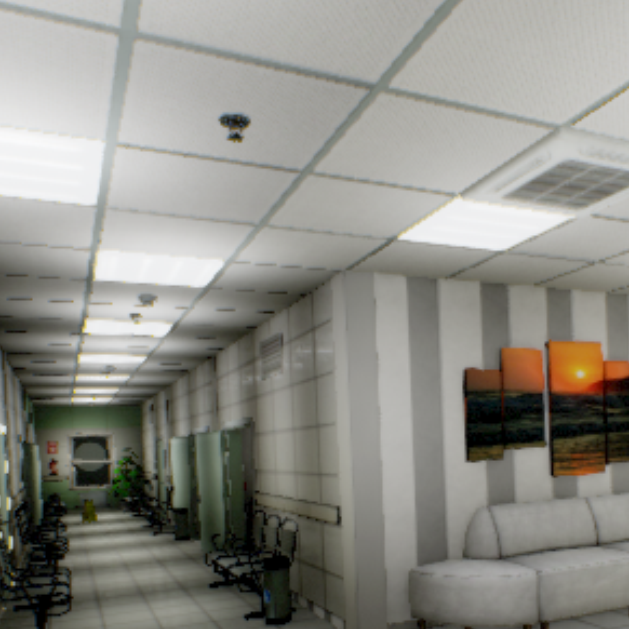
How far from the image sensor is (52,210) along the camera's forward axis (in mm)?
4878

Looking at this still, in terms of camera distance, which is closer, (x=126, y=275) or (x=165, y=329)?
(x=126, y=275)

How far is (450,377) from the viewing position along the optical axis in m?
6.53

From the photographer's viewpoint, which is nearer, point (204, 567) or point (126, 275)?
point (126, 275)

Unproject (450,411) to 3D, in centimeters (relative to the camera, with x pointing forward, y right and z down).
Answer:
(646, 131, 94)

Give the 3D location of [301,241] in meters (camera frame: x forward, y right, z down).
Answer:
(5.48, -0.05, -0.50)

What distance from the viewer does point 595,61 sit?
300cm

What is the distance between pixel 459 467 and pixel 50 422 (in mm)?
18416

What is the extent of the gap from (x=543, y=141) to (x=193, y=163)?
1.86 m

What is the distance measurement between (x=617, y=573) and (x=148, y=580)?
21.1 ft

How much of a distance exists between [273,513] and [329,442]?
2.32m

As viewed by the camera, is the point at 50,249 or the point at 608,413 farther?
the point at 608,413

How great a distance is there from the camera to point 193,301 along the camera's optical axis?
25.1 ft

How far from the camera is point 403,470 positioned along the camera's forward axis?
6190 mm

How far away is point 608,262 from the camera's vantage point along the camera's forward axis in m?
6.07

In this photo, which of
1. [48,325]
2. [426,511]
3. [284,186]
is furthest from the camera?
[48,325]

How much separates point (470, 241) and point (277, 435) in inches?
152

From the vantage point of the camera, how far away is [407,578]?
6.00m

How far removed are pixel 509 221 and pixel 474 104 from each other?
5.78 feet

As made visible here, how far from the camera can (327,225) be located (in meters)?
5.12

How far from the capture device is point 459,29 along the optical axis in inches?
111

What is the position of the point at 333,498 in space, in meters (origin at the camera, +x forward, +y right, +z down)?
(6.47, 0.20, 1.77)

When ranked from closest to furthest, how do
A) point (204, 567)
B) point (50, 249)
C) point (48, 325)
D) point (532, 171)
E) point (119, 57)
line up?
point (119, 57)
point (532, 171)
point (50, 249)
point (48, 325)
point (204, 567)
